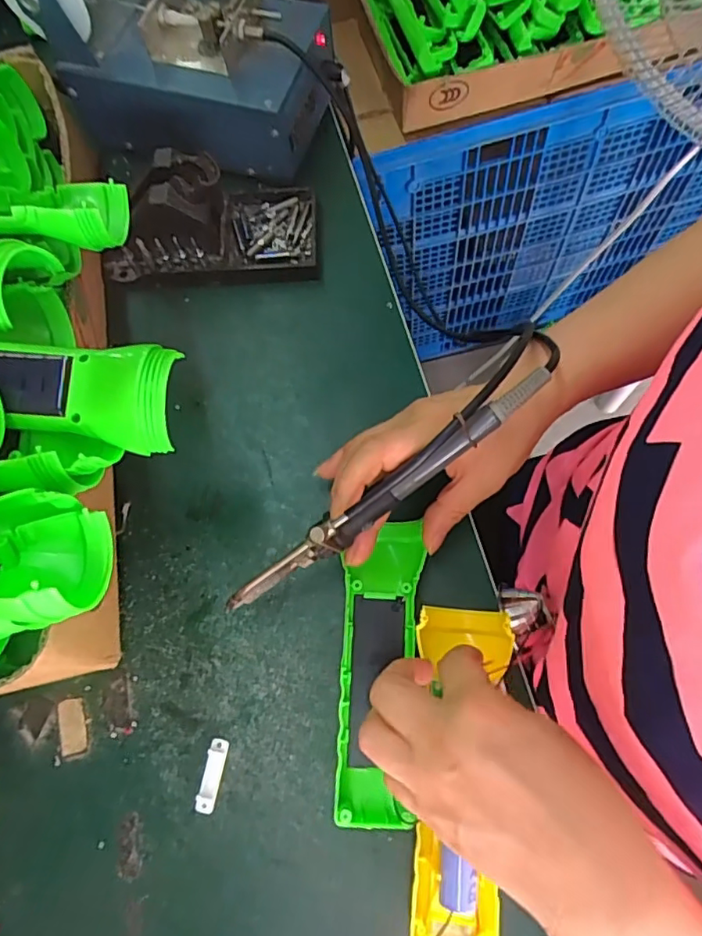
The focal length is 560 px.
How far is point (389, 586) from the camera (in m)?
0.30
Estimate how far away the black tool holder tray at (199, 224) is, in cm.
40.3
